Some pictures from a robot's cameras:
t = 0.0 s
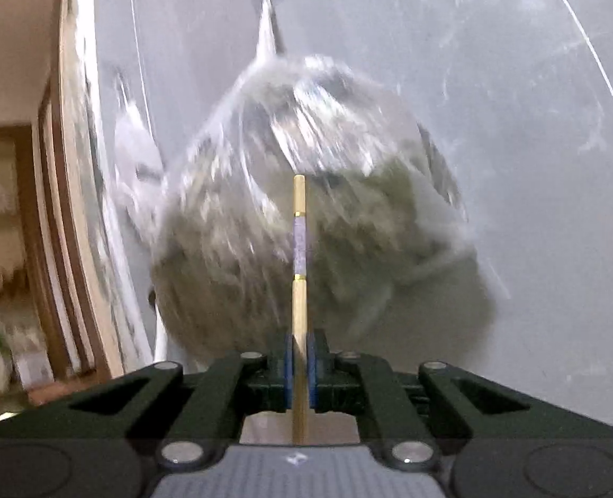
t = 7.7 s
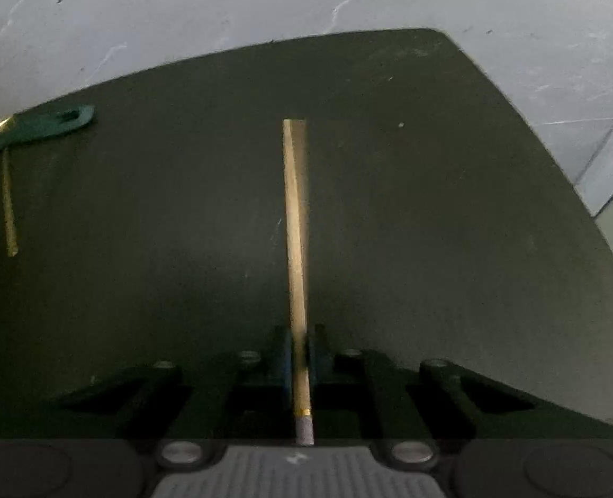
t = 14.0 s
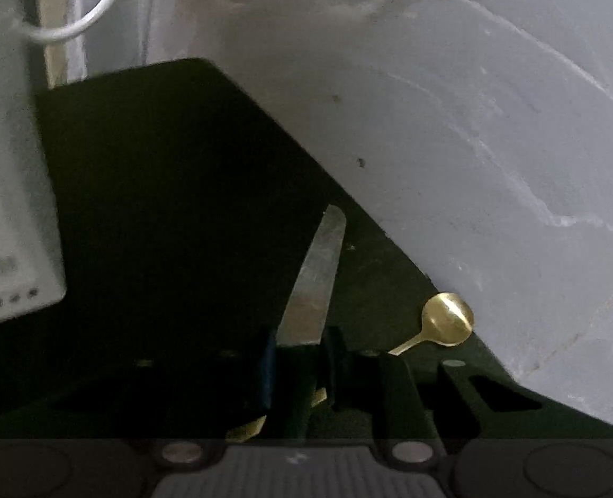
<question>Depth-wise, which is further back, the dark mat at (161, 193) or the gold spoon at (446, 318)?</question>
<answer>The dark mat.</answer>
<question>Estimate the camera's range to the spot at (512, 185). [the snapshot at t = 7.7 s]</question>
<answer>0.245 m.</answer>
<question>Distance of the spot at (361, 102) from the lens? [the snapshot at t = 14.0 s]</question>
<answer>0.254 m.</answer>
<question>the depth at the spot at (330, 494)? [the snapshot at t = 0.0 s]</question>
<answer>0.047 m.</answer>
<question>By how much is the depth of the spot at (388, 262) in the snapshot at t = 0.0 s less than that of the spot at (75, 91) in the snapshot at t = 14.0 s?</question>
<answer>0.069 m.</answer>
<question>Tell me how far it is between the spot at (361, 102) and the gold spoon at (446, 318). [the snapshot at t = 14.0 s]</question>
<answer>0.151 m.</answer>
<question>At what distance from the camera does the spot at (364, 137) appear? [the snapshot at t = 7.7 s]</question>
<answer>0.263 m.</answer>
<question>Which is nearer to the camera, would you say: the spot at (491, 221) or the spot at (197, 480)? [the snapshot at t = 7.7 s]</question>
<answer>The spot at (197, 480).</answer>
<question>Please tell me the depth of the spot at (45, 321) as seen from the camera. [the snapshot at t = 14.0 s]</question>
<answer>0.167 m.</answer>
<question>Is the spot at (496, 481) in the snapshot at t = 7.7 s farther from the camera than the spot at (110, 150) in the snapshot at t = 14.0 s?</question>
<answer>No.</answer>
